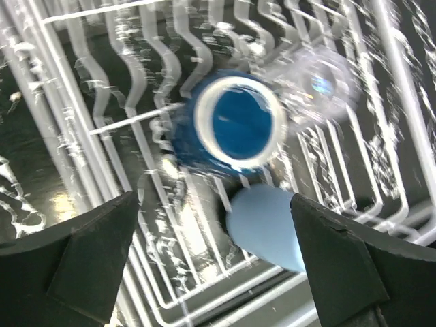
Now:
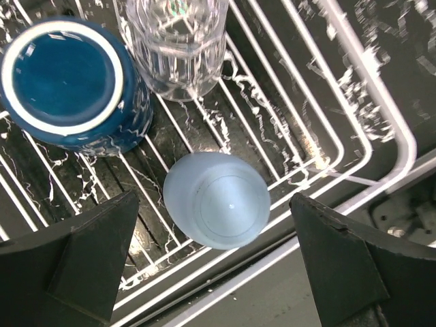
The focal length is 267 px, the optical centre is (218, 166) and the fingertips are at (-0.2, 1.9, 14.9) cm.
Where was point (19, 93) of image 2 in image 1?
[211, 126]
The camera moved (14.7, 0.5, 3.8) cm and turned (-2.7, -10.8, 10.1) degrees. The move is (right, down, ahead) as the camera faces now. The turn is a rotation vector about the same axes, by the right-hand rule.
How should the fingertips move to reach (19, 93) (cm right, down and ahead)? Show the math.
In image 1: (211, 126)
Lens distortion: small
Corrected for the turn = (211, 126) rotated by (2.7, 10.8, -10.1) degrees = (253, 110)
Parallax in x = 253 - 19 = 234 px
Pixels from centre = 253 - 218 = 35 px
Depth = (focal length * move right - pixels from centre * move ahead) / parallax = (267 * 14.7 - 35 * 3.8) / 234 = (3924.9 - 133) / 234 = 3791.9 / 234 = 16.2 cm
Right of the camera: about -12.3 cm
Down from the camera: about -4.5 cm
Offset = (right, down, depth) - fingertips = (-12.3, -4.5, 16.2) - (-0.2, 1.9, 14.9) = (-12.1, -6.4, 1.3) cm
Between the fingers? no
